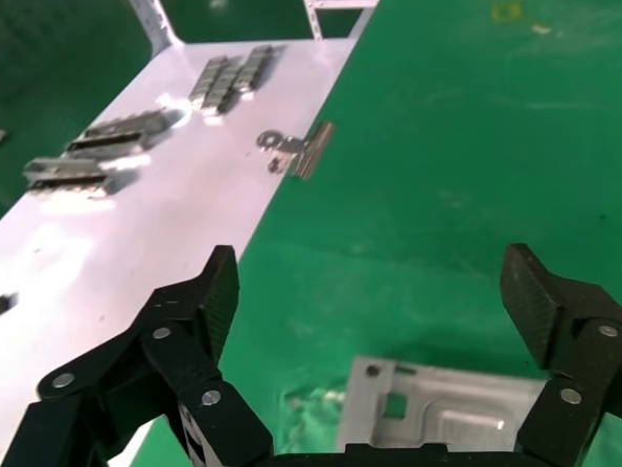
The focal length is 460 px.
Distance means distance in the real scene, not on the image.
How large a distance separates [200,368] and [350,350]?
188 millimetres

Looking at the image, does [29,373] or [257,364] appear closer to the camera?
[257,364]

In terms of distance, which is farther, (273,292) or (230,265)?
(273,292)

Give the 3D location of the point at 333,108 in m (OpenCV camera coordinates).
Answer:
(0.022, -0.118, 0.429)

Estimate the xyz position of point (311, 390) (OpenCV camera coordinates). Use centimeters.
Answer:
(0.0, 9.3, 27.0)

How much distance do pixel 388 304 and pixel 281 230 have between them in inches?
4.22

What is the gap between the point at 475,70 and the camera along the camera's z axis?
40.5 cm

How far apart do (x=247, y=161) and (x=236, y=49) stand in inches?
10.85

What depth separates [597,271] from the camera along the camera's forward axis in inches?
10.27

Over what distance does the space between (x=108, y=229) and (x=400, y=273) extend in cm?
42.9

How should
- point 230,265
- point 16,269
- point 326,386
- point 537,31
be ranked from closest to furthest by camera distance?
point 230,265 < point 326,386 < point 537,31 < point 16,269

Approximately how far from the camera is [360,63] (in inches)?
18.29

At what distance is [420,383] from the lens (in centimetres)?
24.8

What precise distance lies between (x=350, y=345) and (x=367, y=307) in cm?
2.7

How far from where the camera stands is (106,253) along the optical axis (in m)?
0.56

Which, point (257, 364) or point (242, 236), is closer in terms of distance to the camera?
point (257, 364)

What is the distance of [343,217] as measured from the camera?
342 mm

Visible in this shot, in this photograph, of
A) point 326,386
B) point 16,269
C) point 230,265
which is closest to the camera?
point 230,265

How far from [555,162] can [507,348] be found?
15.0cm

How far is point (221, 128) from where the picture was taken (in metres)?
0.65

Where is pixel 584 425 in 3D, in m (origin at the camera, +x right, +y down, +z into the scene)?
(0.050, 0.035, 0.079)

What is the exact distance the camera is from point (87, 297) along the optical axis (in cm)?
52.9

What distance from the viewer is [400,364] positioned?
0.849ft
